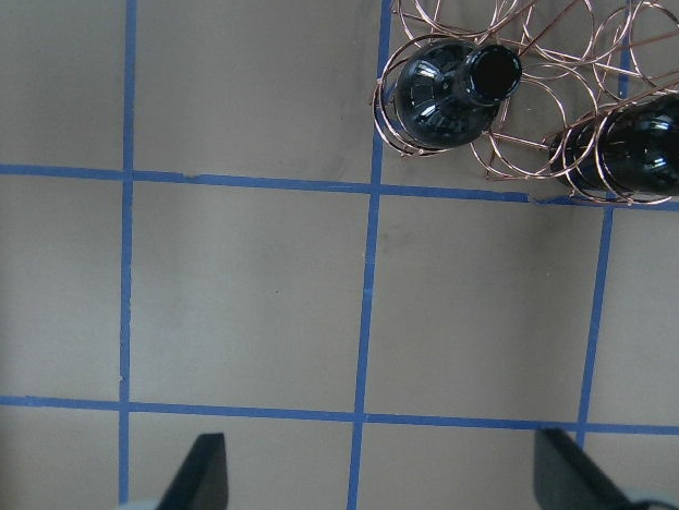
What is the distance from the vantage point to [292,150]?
19.53 inches

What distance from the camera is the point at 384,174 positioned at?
50.0cm

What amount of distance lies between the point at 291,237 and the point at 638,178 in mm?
301

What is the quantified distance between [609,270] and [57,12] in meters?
0.60

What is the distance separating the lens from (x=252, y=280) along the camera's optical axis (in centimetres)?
51.1

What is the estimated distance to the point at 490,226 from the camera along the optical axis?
19.99 inches

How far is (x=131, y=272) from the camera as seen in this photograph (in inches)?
20.04

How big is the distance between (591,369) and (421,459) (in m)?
0.20

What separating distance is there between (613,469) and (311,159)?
1.504 ft

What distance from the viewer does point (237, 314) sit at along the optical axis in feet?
1.69

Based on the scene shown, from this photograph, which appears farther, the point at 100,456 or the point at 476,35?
the point at 100,456

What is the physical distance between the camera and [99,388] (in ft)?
1.72

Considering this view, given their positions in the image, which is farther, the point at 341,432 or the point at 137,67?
the point at 341,432

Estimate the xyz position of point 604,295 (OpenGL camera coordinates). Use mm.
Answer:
(271, -42, -518)

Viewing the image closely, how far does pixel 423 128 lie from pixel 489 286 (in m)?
0.23

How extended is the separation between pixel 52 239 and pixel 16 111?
0.13 m

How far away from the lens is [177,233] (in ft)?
1.66

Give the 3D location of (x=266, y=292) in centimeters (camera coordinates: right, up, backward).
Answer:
(-7.4, -3.8, -51.3)

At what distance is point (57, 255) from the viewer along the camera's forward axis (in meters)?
0.51

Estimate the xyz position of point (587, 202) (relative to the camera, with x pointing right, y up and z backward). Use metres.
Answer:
(0.248, 0.053, -0.506)

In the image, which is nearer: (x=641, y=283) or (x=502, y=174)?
(x=502, y=174)
